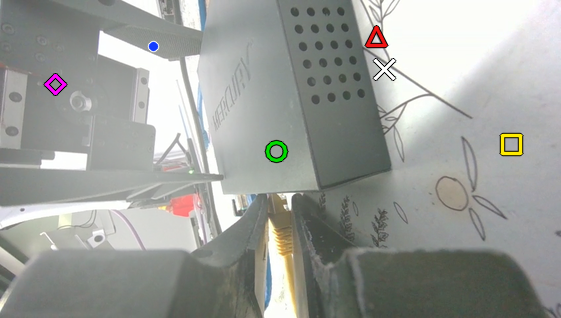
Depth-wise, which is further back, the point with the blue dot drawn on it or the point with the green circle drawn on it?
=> Farther: the point with the blue dot drawn on it
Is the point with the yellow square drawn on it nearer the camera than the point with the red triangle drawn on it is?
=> yes
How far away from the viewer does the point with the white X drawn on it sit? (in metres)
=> Roughly 0.079 m from the viewpoint.
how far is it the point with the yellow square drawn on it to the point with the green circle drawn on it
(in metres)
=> Looks like 0.063 m.
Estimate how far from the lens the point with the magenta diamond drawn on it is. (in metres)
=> 0.187 m.
